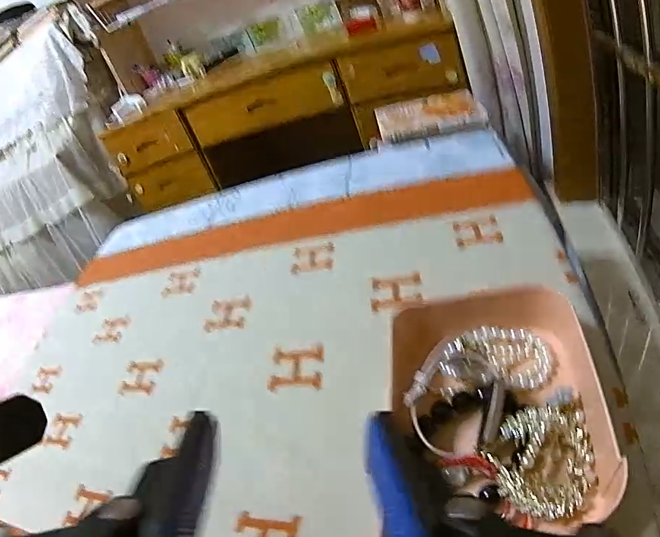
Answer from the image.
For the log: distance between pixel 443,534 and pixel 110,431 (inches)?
15.2
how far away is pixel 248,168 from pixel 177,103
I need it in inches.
13.2
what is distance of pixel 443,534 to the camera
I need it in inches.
2.8
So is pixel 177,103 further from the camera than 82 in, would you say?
no
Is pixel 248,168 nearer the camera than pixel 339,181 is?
no
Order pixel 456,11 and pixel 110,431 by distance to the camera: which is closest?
pixel 110,431
